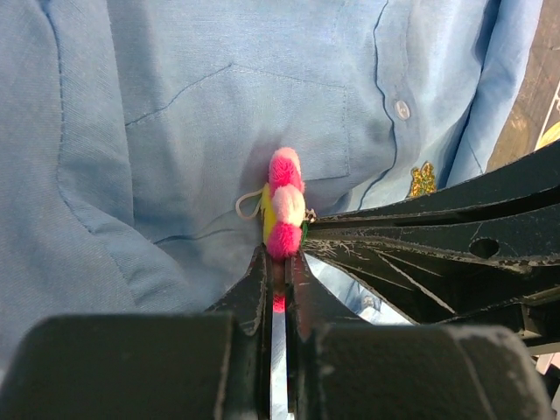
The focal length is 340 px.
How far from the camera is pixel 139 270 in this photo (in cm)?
12.0

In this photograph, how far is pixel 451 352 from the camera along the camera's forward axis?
1.28 inches

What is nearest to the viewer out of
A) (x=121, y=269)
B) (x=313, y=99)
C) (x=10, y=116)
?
(x=10, y=116)

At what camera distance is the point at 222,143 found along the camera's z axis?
14.0 centimetres

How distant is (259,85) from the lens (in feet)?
0.47

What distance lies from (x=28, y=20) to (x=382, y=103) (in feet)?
0.55

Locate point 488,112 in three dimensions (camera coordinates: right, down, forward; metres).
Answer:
(0.168, -0.082, 0.279)

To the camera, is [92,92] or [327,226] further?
[327,226]

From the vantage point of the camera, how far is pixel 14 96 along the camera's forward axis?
0.09m

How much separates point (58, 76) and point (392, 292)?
158 millimetres

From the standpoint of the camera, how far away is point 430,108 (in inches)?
9.33

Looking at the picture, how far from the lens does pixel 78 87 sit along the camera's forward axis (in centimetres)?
9.9

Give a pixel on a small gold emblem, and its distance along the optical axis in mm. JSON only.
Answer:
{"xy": [422, 179], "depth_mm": 270}

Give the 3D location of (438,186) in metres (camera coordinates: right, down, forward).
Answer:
(0.134, -0.021, 0.296)

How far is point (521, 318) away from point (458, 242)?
0.127 ft

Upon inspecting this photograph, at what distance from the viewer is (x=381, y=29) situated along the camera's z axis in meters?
0.18

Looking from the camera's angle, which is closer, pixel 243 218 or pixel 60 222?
pixel 60 222

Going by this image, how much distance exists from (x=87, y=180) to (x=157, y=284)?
0.143ft
